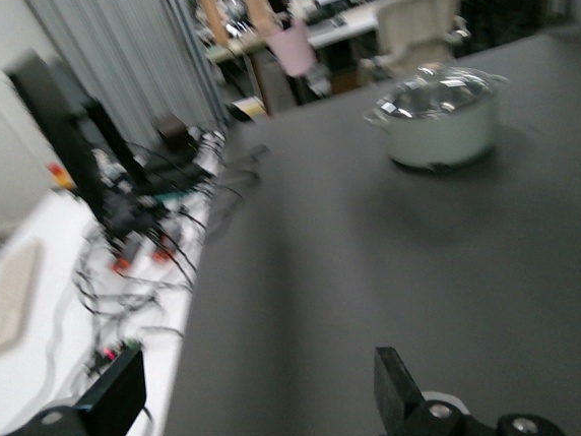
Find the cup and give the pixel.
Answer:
[291,49]

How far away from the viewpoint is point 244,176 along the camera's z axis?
1.118m

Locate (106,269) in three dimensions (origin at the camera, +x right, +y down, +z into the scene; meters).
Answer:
(-0.446, 0.126, 0.941)

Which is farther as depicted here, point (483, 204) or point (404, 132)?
point (404, 132)

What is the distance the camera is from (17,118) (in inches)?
78.68

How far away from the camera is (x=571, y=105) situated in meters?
0.918

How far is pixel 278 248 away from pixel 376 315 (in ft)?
0.884

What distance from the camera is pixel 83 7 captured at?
7.247 feet

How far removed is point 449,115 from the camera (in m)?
0.769

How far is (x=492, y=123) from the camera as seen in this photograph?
32.34 inches

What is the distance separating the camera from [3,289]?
0.982 metres

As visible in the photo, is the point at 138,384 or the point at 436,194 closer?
the point at 138,384

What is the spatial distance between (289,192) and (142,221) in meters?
0.390

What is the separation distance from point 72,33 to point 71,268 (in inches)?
75.31

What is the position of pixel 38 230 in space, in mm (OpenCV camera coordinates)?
(-820, 40, 1257)

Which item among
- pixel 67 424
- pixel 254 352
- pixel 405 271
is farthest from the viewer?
pixel 405 271

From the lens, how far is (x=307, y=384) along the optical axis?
1.790 ft

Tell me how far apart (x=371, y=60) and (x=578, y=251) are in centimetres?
190.6
